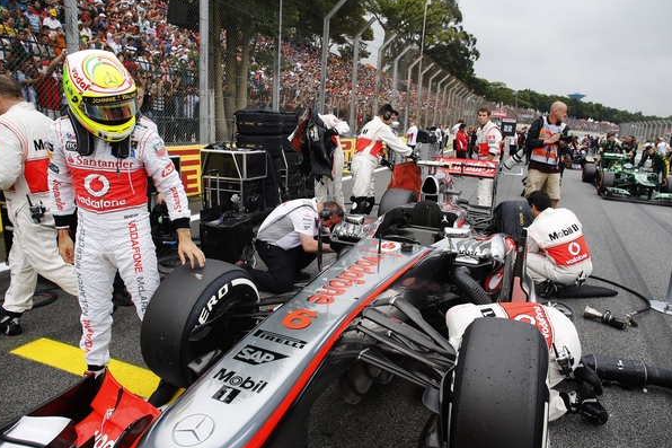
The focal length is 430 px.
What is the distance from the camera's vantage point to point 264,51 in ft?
31.6

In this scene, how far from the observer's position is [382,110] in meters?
6.15

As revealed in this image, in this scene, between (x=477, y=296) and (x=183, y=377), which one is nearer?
(x=183, y=377)

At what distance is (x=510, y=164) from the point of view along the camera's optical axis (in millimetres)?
6400

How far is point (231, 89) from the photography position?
8.79m

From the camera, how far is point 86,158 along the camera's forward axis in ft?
7.25

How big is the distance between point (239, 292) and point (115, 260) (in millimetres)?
669

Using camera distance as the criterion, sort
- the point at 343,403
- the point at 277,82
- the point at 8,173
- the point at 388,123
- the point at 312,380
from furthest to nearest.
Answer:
1. the point at 277,82
2. the point at 388,123
3. the point at 8,173
4. the point at 343,403
5. the point at 312,380

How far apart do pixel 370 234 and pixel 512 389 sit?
66.8 inches

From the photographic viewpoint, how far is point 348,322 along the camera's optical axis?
197cm

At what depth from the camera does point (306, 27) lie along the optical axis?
36.1 ft

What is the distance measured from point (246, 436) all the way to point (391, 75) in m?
18.9

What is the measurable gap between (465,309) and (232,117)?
301 inches

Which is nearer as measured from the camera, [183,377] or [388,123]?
[183,377]

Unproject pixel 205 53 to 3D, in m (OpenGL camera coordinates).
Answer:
(-2.32, 3.04, -7.77)

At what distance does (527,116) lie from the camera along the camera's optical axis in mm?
72643

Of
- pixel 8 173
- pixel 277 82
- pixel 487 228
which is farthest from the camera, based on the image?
pixel 277 82

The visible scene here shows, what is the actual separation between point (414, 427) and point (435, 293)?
0.89 metres

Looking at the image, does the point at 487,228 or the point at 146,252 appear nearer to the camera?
the point at 146,252

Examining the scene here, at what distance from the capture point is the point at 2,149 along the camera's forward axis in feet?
9.50

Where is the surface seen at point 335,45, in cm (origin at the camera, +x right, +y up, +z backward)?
(-1, 518, -1251)

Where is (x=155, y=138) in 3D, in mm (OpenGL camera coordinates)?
(-976, 464, -2359)

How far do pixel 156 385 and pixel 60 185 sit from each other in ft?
4.15
